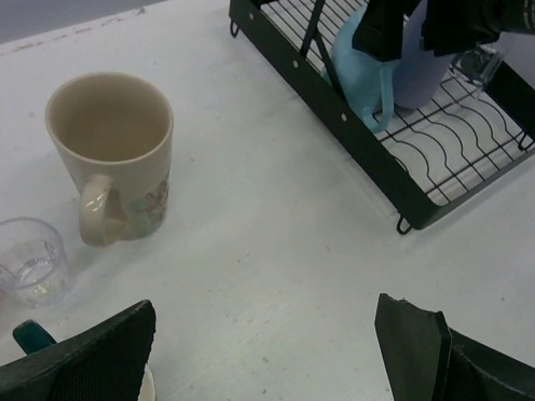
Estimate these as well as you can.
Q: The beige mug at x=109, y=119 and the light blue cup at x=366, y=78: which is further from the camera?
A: The light blue cup.
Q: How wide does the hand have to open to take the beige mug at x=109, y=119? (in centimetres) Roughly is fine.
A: Approx. 8 cm.
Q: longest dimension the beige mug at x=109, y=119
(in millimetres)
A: Approx. 152 mm.
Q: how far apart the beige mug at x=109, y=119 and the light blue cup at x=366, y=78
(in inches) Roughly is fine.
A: Approx. 11 in.
